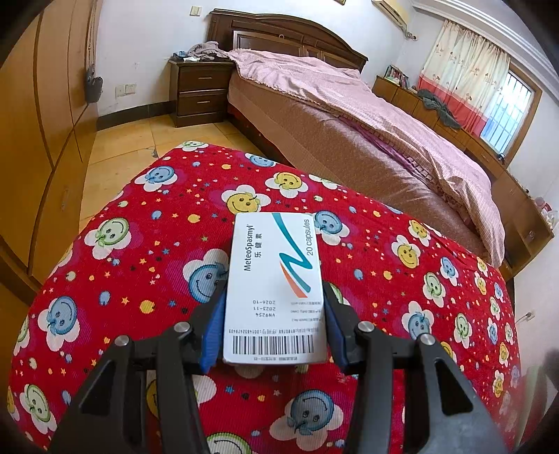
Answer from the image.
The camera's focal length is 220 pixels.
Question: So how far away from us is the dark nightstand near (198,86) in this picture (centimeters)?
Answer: Roughly 117.4 centimeters from the viewpoint.

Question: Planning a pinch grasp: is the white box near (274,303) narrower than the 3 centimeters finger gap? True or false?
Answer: false

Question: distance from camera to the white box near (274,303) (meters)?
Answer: Approximately 0.099 meters.

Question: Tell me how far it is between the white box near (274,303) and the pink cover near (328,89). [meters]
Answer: About 1.258 meters, straight-line.

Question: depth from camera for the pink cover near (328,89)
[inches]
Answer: About 39.2 inches from the camera.

